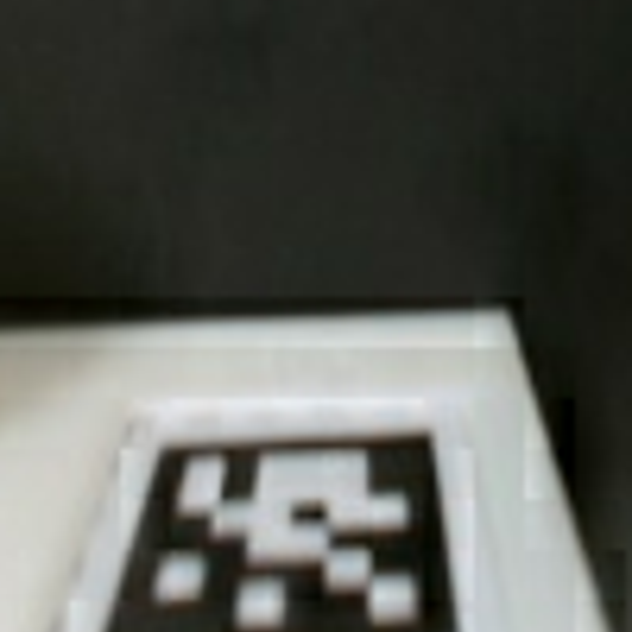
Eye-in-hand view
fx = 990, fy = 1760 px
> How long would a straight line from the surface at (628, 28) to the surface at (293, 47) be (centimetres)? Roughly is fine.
About 3 centimetres.
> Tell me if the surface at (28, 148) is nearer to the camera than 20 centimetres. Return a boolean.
True
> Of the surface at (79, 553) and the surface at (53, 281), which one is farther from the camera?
The surface at (53, 281).
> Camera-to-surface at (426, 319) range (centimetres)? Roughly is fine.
About 9 centimetres.
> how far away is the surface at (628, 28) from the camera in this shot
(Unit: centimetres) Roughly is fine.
About 8 centimetres.
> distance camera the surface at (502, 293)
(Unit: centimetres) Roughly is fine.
About 9 centimetres.
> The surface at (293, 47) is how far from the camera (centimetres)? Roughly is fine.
About 9 centimetres.
